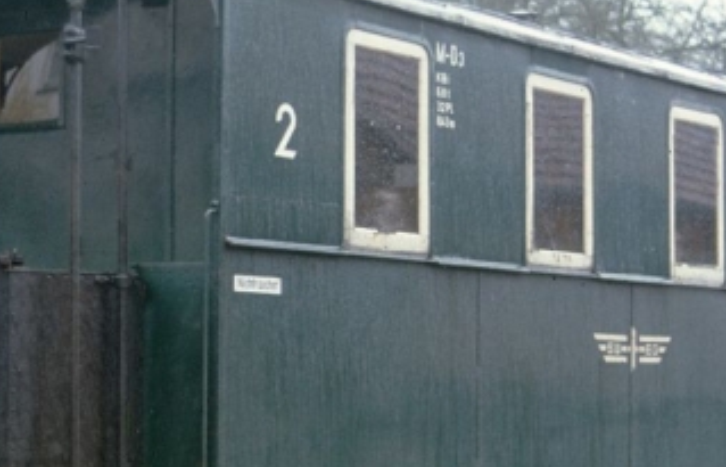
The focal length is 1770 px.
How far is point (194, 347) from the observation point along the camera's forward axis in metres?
7.90

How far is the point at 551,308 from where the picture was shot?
1015 cm

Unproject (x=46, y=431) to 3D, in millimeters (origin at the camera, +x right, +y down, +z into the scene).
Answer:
(-1378, 862, 7645)

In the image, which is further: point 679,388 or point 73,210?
point 679,388

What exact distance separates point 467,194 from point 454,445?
134cm

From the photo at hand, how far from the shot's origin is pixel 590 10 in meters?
24.4

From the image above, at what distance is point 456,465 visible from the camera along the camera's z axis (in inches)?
368

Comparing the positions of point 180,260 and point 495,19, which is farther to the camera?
point 495,19

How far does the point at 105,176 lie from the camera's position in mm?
8533

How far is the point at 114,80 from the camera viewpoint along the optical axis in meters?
8.49

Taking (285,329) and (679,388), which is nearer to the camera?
(285,329)

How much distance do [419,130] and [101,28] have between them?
69.0 inches

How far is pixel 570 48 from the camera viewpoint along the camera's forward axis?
10439 millimetres

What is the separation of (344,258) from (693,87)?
4.01m

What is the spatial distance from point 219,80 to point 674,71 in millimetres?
4398

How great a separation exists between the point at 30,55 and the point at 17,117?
0.31 metres

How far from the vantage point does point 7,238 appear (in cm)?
877

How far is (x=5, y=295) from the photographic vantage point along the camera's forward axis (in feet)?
24.6

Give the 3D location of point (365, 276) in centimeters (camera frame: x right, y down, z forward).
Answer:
(1, 21, 871)

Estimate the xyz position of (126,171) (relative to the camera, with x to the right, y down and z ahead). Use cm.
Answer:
(-111, -29, 831)

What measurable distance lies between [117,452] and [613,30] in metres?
17.6
